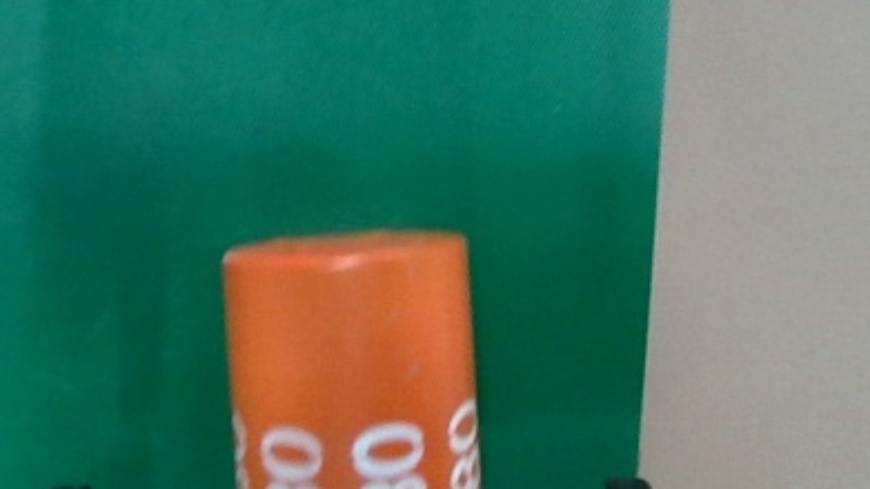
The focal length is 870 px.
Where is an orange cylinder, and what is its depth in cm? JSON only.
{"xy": [350, 323], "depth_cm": 13.5}
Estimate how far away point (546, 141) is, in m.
0.185
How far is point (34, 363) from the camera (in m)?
0.167
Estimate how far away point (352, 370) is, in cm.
13.5
